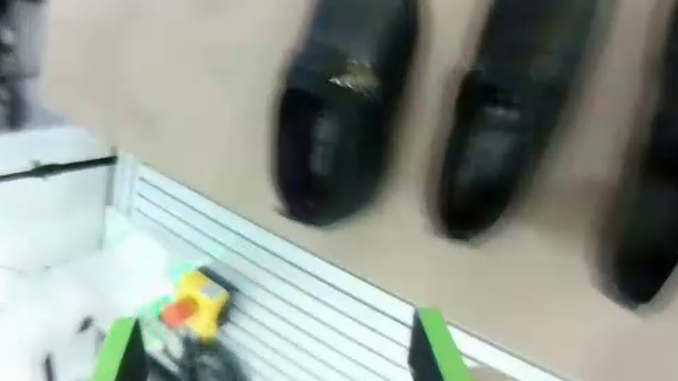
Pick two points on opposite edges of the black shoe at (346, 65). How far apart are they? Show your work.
Physical size: about 8.7 cm
Opposite edges: (296, 53), (404, 80)
Size in the image = sqrt((404 - 296)^2 + (80 - 53)^2) = 111 px
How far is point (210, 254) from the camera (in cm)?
77.0
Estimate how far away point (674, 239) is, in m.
0.22
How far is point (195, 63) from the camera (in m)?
0.53
